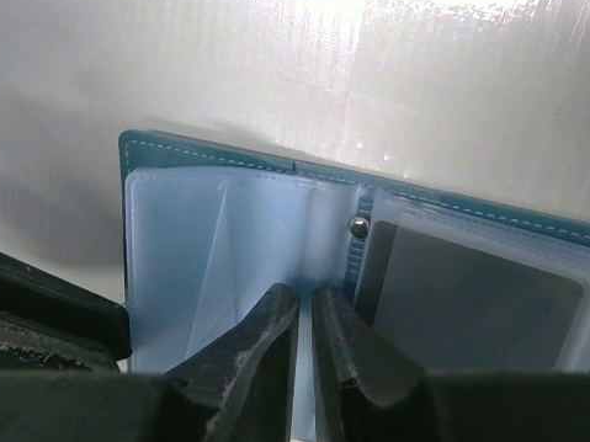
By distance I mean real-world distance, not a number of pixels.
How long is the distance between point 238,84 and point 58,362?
0.090m

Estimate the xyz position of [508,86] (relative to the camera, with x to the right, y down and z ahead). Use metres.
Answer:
(0.054, -0.034, 0.120)

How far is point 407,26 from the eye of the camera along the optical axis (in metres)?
0.125

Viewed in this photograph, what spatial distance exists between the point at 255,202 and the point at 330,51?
4.9 cm

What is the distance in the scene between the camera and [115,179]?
0.174 meters

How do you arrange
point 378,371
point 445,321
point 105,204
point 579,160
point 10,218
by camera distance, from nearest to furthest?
point 378,371 < point 579,160 < point 445,321 < point 105,204 < point 10,218

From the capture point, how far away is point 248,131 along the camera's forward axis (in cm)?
15.0

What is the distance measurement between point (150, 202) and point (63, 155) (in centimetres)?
4.8

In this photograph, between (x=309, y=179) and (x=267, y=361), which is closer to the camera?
(x=267, y=361)

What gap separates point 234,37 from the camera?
143 mm

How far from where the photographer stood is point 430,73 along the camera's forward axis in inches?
4.95

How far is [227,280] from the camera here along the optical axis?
0.519ft

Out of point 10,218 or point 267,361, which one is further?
point 10,218

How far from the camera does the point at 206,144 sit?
0.505 feet

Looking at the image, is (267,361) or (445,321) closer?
(267,361)

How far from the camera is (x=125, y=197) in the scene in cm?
15.9

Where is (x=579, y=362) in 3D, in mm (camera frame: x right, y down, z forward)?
(80, 40, 130)

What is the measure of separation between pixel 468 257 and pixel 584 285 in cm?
3.0

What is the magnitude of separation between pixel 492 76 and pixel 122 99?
11.5 centimetres

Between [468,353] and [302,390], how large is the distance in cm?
5.5

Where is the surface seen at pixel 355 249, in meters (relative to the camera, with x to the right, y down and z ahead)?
(0.018, 0.009, 0.144)

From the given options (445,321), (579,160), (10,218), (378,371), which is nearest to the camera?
(378,371)

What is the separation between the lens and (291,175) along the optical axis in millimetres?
145
